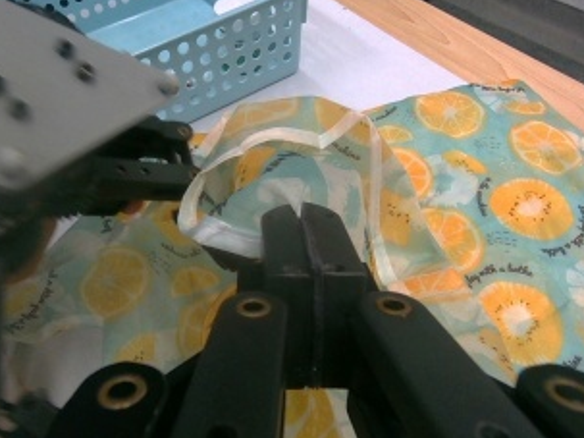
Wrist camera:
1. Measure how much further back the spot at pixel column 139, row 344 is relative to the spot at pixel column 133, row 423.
17.7 cm
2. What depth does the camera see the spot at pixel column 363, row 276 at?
8.1 cm
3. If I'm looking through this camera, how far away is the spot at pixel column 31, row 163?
9.2 cm
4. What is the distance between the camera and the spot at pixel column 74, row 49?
10.5 cm
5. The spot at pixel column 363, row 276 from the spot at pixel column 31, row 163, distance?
7.8 cm
